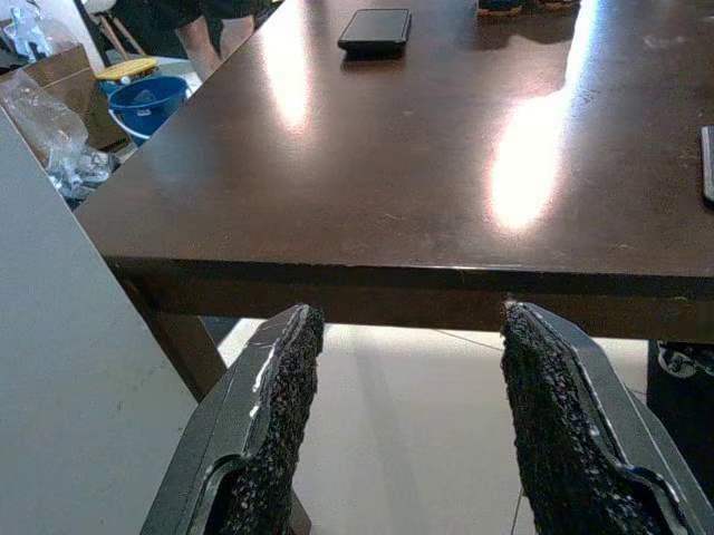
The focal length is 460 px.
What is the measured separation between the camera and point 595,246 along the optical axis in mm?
230

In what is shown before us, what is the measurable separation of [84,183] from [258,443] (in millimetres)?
1766

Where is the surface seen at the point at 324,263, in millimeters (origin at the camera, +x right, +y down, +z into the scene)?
(-16, -3, 242)

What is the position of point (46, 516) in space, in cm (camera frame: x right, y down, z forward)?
(-15.3, 12.3, 22.7)

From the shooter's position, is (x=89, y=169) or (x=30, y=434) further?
(x=89, y=169)

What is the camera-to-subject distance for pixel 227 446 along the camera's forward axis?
69 millimetres

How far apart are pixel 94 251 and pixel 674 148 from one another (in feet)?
1.15

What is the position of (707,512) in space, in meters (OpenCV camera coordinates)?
(0.047, 0.032, 0.059)

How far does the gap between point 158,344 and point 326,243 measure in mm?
129

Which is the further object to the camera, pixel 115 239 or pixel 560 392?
pixel 115 239

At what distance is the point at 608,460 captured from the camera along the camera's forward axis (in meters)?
0.07

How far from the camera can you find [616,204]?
0.25 m

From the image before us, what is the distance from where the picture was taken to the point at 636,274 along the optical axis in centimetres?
21.4

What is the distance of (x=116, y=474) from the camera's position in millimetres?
265

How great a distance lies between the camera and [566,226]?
0.24m

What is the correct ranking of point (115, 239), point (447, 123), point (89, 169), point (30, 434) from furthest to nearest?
1. point (89, 169)
2. point (447, 123)
3. point (115, 239)
4. point (30, 434)

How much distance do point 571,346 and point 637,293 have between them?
173mm

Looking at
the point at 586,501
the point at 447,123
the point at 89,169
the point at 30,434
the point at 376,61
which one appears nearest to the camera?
the point at 586,501

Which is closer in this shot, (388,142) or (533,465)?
(533,465)

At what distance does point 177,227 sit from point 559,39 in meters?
0.42

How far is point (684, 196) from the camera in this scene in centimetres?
25.2

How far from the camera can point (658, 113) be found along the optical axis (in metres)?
0.32

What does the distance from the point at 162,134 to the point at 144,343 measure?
0.653 feet
